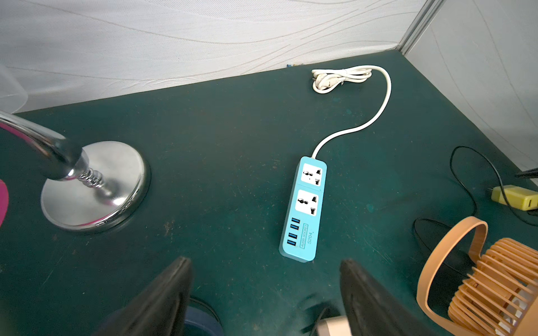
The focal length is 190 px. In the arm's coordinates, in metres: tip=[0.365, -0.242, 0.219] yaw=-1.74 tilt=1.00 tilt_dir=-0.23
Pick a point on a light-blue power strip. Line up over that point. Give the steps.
Light-blue power strip: pixel (301, 225)
Going straight down, the gripper lands at: (253, 278)
Offset right in the picture ≈ 0.070 m
Offset up in the picture ≈ 0.065 m
Picture right, in the arm's axes = (cos(yaw), sin(yaw)) = (cos(-1.74), sin(-1.74)) = (-0.168, -0.986)
Picture up, in the arm's axes = (-sin(yaw), cos(yaw)) = (0.986, -0.168)
Move = offset right × picture right + offset up × picture up = 0.070 × (-0.168, -0.986) + 0.065 × (0.986, -0.168) = (0.052, -0.080) m
Goal = tip + move = (0.365, -0.242) + (0.052, -0.080) = (0.417, -0.322) m
Length of the move = √(0.052² + (-0.080)²) = 0.095 m
Already lined up (within 0.02 m)? 0.095 ≥ 0.02, so no
